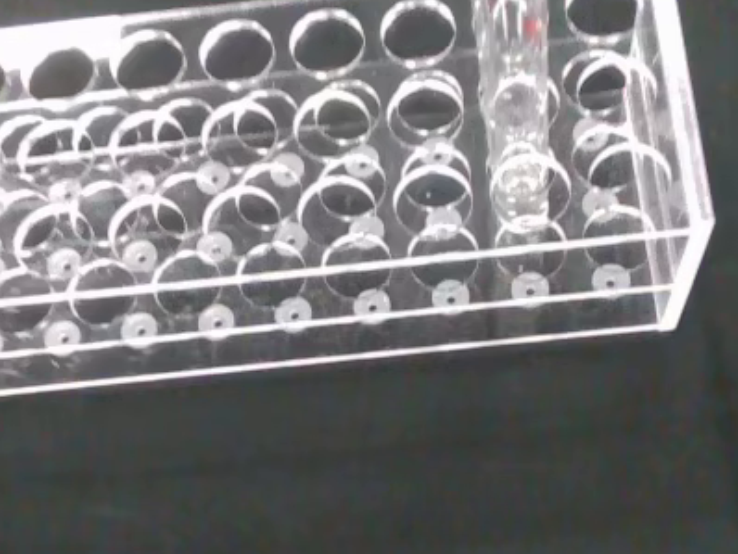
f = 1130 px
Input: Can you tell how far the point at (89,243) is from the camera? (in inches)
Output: I'd say 14 in.
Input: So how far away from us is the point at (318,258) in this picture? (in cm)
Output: Close to 33 cm.
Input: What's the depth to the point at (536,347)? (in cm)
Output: 33 cm or so.
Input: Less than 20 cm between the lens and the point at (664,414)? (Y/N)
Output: N.
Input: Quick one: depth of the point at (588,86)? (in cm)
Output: Roughly 32 cm.
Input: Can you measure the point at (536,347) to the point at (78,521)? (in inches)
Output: About 6 in, straight-line.
